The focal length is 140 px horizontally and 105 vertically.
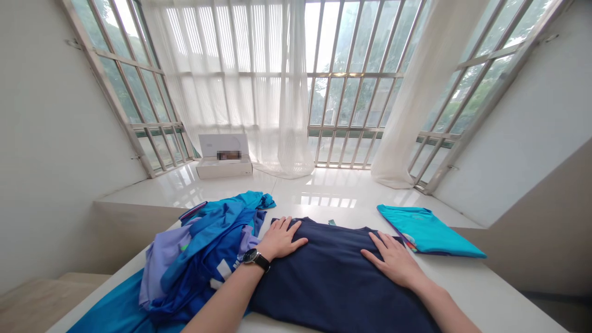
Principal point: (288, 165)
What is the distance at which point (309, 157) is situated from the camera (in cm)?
109.0

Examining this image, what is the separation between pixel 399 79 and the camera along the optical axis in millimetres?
849

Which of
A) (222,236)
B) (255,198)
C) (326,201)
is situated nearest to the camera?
(222,236)

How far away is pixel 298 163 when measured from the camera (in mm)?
1144

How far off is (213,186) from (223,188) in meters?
0.10

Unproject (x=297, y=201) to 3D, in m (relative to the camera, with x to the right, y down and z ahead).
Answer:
(0.094, 0.486, 1.466)

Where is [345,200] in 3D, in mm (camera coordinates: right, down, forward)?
(572, 449, 1421)

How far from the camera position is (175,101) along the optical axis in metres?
1.01

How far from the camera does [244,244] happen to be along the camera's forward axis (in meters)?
0.37

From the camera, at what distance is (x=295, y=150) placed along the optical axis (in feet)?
3.62

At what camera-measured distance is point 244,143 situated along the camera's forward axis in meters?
1.13

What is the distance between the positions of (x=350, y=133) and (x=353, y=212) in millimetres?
794

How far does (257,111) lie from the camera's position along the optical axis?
39.96 inches

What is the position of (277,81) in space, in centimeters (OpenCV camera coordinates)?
(-6.5, -69.0, 89.1)

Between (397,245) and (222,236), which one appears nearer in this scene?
(222,236)

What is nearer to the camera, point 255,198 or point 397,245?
point 397,245

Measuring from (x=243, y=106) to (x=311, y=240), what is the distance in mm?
1108

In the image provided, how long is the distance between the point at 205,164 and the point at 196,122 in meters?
0.43

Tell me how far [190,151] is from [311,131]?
44.12 inches

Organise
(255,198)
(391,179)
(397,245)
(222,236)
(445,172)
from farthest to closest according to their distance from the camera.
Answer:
(391,179), (445,172), (255,198), (397,245), (222,236)

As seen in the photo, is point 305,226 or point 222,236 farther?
point 305,226

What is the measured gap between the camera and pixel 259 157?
120.9cm

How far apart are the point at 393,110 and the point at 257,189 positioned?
130.2 centimetres
